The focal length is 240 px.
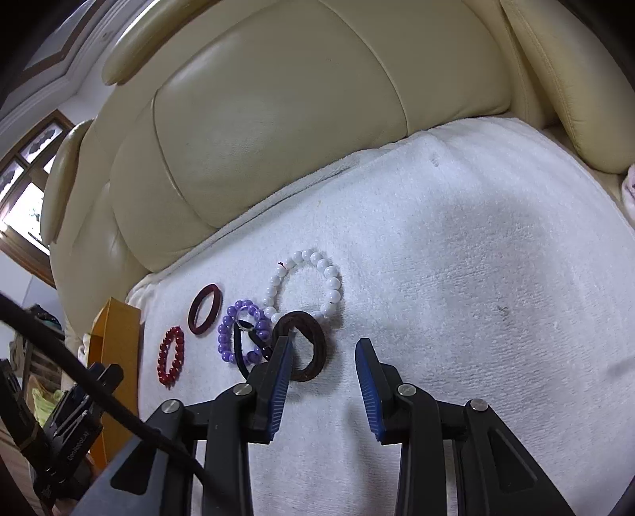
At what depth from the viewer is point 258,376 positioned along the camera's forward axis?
0.087 metres

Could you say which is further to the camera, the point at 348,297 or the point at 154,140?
the point at 154,140

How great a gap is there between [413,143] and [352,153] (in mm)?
66

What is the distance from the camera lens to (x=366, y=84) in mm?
186

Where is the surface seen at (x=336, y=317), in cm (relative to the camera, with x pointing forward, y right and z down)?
(16.1, 1.0, 2.5)

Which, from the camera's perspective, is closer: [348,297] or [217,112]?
[348,297]

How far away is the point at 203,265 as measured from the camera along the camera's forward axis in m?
0.285

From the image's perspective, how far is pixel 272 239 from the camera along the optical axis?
0.769 ft

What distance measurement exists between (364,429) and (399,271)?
0.330 feet

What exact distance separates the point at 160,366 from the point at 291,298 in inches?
7.53

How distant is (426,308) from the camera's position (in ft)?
0.438

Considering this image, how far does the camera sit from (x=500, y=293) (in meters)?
0.112

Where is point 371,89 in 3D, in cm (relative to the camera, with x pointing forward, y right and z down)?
(18.9, 5.0, -19.4)

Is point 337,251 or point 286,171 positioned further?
point 286,171

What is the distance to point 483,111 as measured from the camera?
0.199 m

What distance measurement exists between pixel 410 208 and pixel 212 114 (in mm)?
238

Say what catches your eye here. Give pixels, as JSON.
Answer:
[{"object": "dark brown hair tie", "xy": [304, 344]}]

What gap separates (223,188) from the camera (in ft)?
0.841
